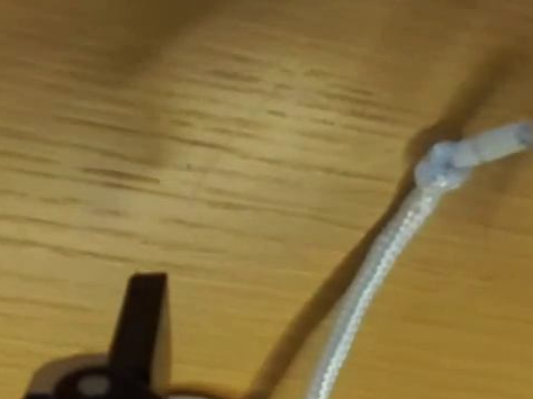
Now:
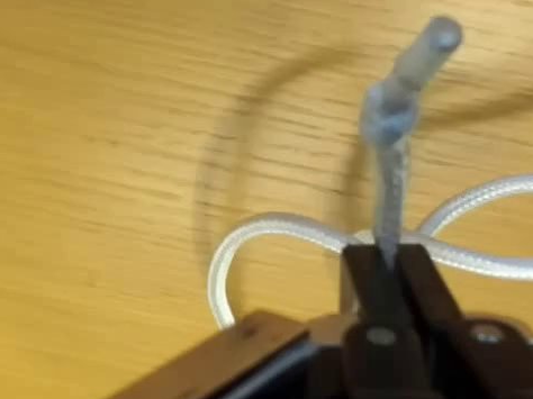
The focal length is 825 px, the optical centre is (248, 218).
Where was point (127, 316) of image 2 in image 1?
out of view
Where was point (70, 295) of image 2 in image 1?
out of view
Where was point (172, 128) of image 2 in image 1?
out of view
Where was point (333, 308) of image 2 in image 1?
out of view
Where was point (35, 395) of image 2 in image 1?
out of view
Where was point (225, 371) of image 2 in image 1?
on the gripper
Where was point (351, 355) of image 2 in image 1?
on the gripper
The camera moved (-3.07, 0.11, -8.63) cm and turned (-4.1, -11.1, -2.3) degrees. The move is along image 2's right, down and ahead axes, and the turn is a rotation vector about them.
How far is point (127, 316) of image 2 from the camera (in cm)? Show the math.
Same point in image 1: out of view, so can't triangulate
Estimated depth ≈ 33.3 cm
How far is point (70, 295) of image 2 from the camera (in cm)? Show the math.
Same point in image 1: out of view, so can't triangulate
Estimated depth ≈ 33.1 cm
